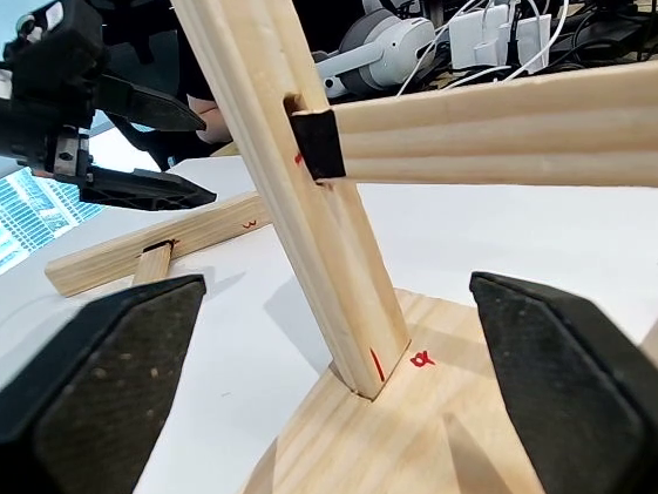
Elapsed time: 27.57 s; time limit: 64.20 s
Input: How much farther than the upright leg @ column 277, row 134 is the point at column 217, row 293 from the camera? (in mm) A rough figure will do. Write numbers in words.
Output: One hundred seventy-seven millimetres.
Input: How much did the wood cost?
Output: Can't tell from the photo
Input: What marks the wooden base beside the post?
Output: There is a small red handwritten symbol on the wooden base.
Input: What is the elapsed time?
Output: The elapsed time is 27.57 s.
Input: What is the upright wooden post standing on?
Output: A flat wooden base
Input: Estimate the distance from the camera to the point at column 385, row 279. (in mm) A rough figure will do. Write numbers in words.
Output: One hundred fifty-five millimetres.
